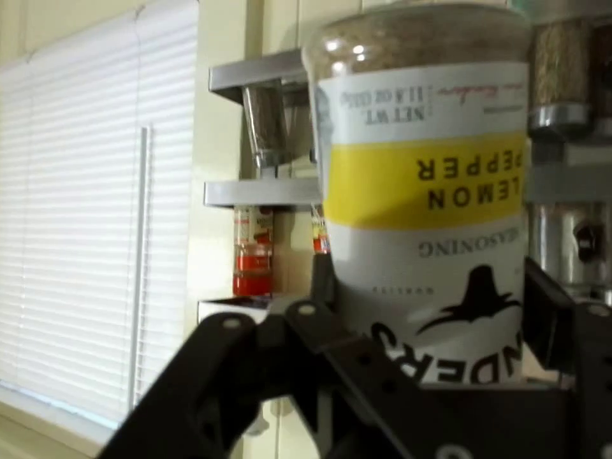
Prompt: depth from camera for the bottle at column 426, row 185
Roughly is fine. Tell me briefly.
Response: Its depth is about 12 cm.

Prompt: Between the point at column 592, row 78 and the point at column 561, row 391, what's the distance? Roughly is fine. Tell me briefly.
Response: roughly 32 cm

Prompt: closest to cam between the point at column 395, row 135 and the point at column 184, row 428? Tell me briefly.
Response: the point at column 184, row 428

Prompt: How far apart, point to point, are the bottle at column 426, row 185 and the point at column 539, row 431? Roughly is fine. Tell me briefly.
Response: 6 cm or so.

